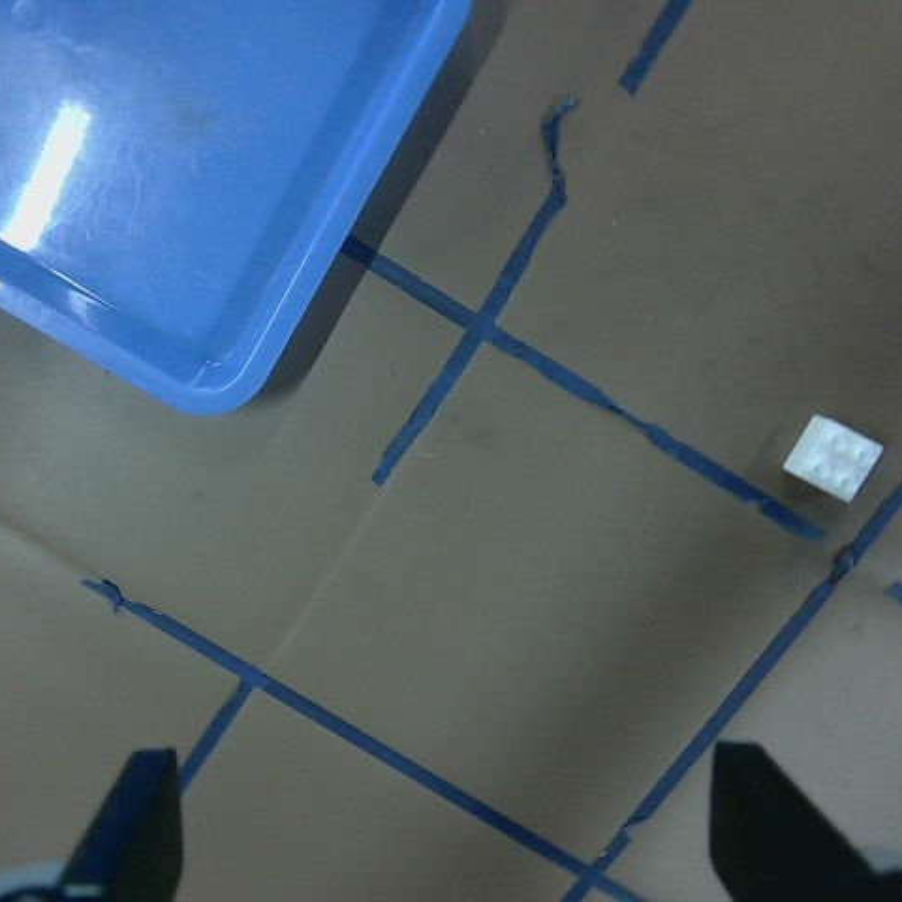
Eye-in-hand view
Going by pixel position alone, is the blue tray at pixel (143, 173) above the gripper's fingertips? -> Yes
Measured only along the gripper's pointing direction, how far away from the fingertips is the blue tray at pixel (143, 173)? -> 31.0 cm
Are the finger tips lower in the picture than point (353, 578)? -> Yes
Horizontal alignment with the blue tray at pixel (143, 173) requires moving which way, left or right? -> Left
